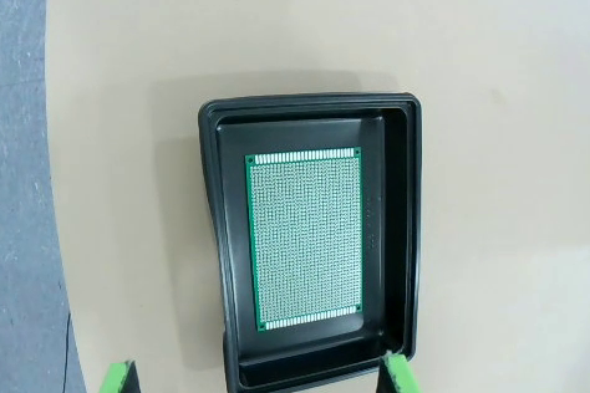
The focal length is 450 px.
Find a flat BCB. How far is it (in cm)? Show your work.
Pixel: (308, 239)
Endpoints: (302, 150), (313, 321)
Apparent size = sqrt((313 - 302)**2 + (321 - 150)**2) = 171 px
True size ~ 12.0 cm
Depth = focal length * true size / apparent size = 450 * 12.0 / 171 = 31.6 cm
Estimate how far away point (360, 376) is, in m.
0.307
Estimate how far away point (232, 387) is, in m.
0.276
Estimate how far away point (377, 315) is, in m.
0.324
